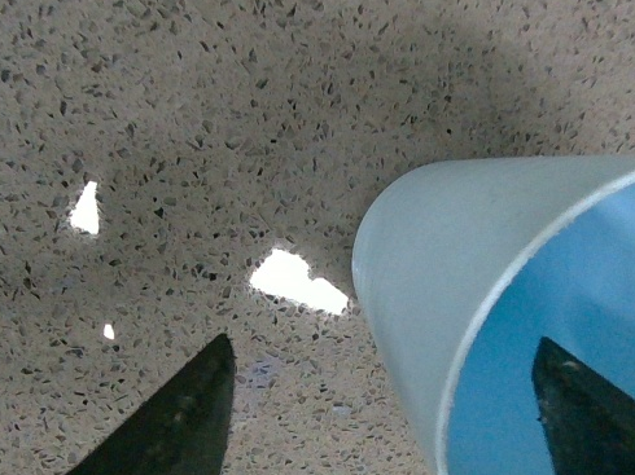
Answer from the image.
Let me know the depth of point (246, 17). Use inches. 5.2 inches
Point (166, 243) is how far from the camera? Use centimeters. 13.9 centimeters
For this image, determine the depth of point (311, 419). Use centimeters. 16.2 centimeters
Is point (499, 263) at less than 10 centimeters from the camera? yes
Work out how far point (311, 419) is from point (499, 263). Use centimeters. 10.9 centimeters
